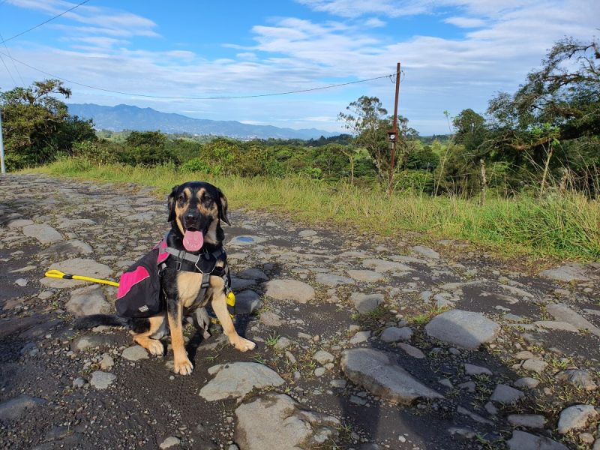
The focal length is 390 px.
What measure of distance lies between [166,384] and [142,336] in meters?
0.56

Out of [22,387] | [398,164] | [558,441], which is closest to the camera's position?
[558,441]

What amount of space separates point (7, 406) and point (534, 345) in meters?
3.55

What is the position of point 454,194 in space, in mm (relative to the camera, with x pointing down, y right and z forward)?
(-625, 3185, 8023)

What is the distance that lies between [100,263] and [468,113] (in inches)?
958

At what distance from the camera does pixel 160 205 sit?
8789 mm

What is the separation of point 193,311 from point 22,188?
33.6 feet

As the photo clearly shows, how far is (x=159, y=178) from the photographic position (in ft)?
42.0

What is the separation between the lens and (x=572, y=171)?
672 centimetres

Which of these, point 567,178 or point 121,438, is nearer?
point 121,438

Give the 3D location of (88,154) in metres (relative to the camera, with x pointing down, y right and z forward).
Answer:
(-3.06, -9.12, 16.84)

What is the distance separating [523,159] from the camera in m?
21.1

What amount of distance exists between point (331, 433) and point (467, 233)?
4767 mm

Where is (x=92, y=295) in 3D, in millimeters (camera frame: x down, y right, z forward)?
(678, -1984, 3732)

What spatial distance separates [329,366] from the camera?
110 inches

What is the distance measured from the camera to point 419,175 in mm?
13422

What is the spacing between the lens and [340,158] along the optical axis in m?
27.5

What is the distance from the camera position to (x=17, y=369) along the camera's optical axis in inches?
103

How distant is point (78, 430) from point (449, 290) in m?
3.46

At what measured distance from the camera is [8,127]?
65.4 ft

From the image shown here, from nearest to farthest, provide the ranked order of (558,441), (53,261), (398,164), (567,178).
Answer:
(558,441) < (53,261) < (567,178) < (398,164)

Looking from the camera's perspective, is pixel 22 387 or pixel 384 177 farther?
pixel 384 177

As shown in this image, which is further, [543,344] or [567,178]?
[567,178]
